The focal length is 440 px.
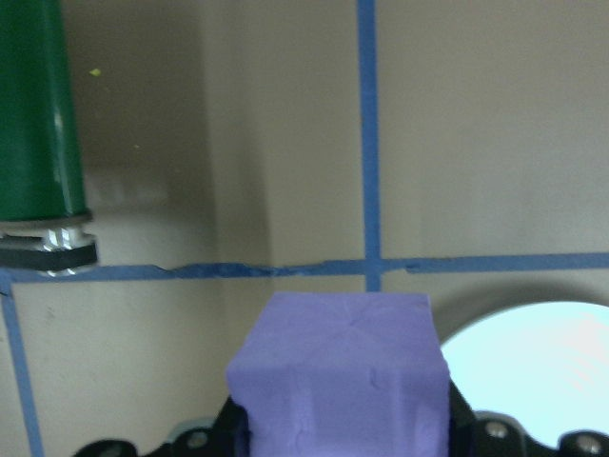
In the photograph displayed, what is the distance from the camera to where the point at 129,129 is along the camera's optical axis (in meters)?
0.256

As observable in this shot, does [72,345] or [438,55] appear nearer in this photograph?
[438,55]

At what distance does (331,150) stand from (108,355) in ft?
0.654

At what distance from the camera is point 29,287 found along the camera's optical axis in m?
0.285

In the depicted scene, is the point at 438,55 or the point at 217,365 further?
the point at 217,365

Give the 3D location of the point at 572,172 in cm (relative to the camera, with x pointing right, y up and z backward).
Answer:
(14.7, 3.1, -24.4)

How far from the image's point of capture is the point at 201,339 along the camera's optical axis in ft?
0.930

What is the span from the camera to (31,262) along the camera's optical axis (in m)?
0.216

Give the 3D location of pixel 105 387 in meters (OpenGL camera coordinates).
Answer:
(-0.138, -0.109, -0.298)

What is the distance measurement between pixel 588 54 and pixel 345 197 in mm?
147

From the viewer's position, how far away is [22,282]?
285 millimetres

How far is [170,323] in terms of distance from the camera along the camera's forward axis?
11.13 inches

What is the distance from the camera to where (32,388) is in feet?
0.995

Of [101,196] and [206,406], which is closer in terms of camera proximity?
[101,196]

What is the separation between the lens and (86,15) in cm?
24.3

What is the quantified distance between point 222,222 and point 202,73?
8.5cm

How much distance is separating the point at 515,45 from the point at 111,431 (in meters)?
0.351

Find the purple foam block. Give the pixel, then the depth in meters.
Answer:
(338, 376), 0.138 meters
